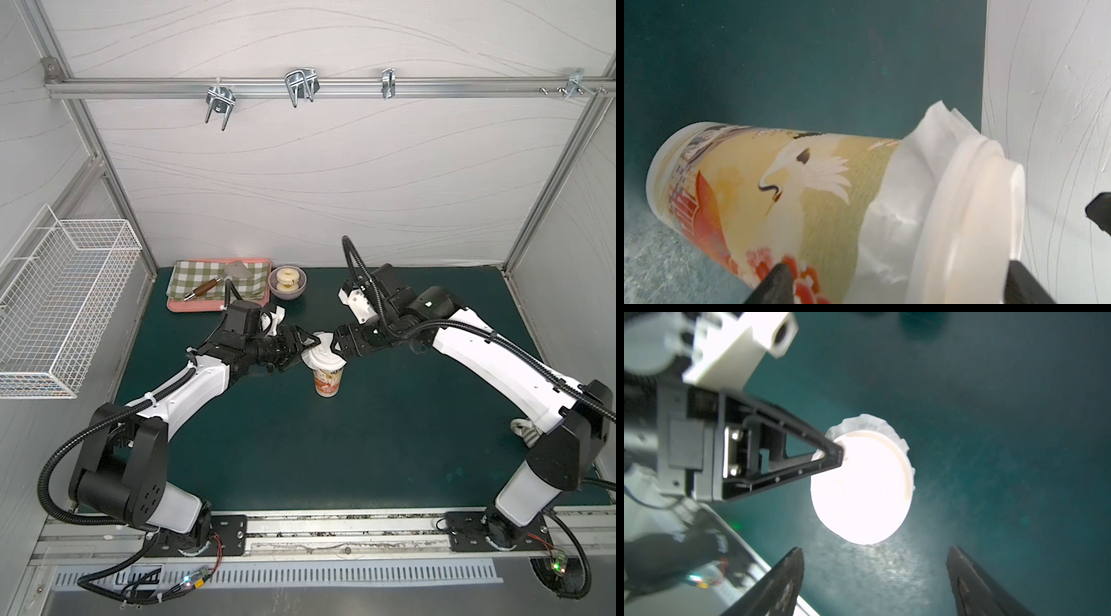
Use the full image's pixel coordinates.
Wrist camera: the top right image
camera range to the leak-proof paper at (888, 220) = 95 millimeters
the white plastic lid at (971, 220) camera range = 91 millimeters
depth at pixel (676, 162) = 180 millimeters
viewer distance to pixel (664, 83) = 190 millimeters
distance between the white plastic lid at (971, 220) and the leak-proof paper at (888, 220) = 22 millimeters
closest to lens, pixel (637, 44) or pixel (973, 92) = Pixel (637, 44)
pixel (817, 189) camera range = 120 millimeters
